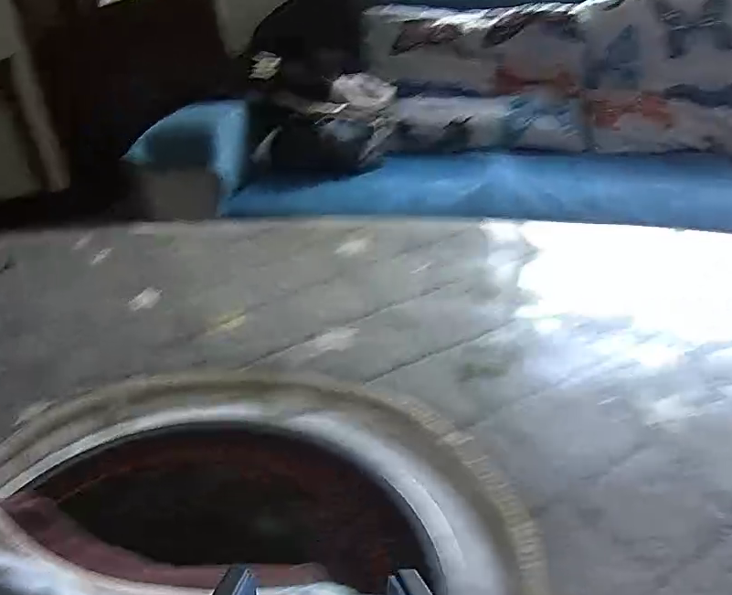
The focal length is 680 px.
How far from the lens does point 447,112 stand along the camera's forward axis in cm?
162.4

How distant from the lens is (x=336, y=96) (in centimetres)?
153.9

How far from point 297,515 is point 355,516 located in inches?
0.97

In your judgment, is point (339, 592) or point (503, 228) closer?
point (339, 592)

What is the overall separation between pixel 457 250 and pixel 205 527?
0.809 ft

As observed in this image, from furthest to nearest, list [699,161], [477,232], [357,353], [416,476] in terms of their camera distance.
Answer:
[699,161], [477,232], [357,353], [416,476]

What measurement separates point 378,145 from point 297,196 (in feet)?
0.869

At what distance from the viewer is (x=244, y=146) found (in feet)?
4.922

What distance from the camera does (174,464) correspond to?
30.1 centimetres

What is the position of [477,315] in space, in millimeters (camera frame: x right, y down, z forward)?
(61, 9, 366)

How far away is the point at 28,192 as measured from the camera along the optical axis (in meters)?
2.804

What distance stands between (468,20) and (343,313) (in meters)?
1.528

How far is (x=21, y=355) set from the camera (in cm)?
40.7

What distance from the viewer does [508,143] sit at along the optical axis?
1.569 metres

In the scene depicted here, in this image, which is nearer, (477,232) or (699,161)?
(477,232)

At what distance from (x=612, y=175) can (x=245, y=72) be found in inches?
34.91

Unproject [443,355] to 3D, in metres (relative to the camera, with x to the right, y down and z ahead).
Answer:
(0.039, 0.029, 0.338)

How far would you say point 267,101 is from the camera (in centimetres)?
153.2

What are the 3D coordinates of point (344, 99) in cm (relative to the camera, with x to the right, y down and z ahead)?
(-4.6, -46.8, 153.6)

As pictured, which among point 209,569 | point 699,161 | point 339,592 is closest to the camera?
point 339,592

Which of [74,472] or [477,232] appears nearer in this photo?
[74,472]

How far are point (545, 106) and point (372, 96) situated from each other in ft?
1.390

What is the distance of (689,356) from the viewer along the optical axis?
31.0cm
